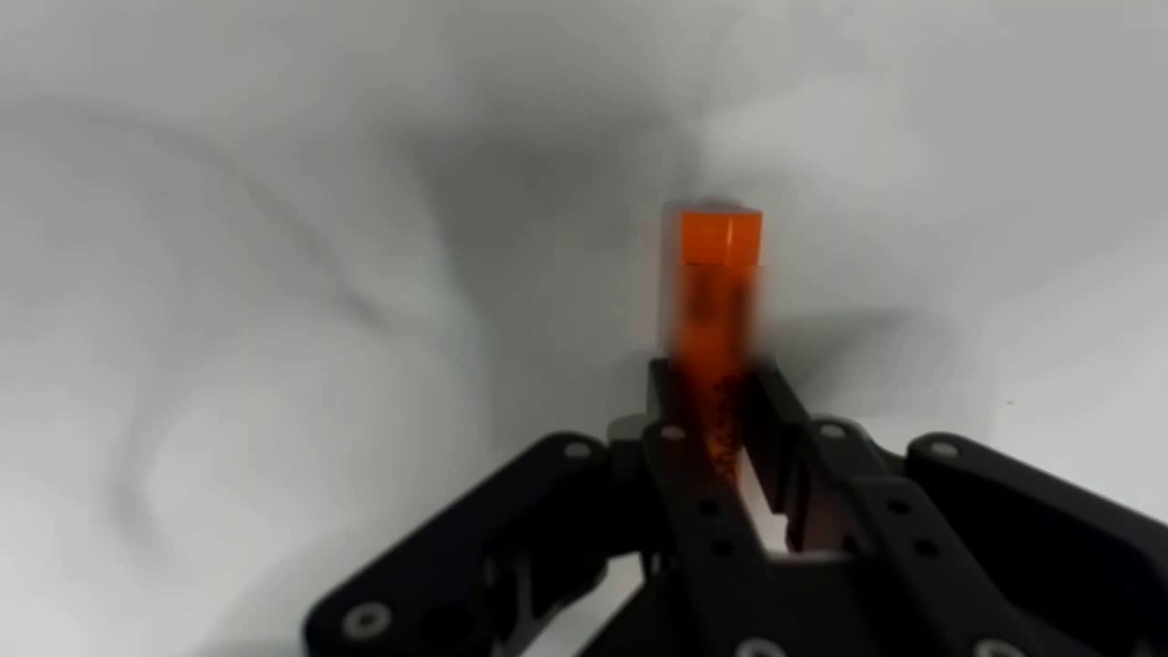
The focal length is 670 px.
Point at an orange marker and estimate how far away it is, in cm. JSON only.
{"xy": [719, 231], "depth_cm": 14.7}
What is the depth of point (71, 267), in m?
0.165
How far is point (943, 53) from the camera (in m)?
0.150
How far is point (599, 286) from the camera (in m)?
0.167
